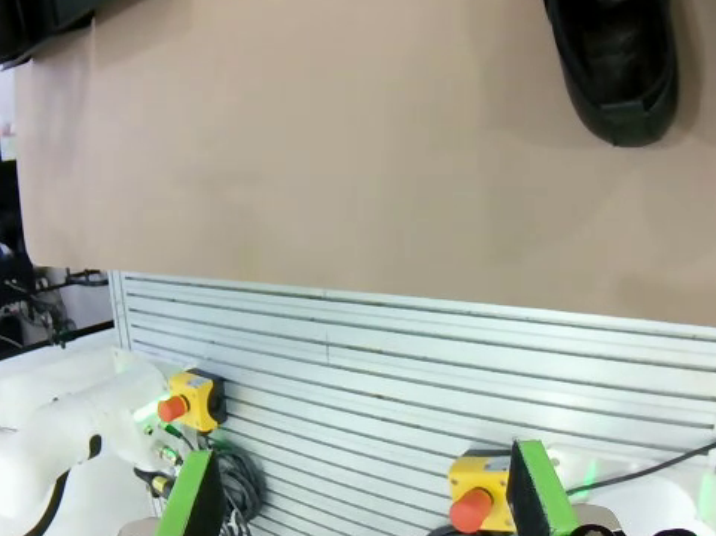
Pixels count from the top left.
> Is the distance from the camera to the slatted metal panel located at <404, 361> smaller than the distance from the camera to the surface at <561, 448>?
No.
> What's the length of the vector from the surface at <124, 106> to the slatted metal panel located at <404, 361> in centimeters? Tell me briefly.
It comes to 47.9 centimetres.
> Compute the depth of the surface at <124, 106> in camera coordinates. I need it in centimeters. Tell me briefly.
Close to 63.4 centimetres.
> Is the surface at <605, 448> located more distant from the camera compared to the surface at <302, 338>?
No.
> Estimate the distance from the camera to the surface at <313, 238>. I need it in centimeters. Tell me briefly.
Maybe 50.3 centimetres.
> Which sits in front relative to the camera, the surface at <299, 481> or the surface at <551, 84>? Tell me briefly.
The nearer one is the surface at <551, 84>.
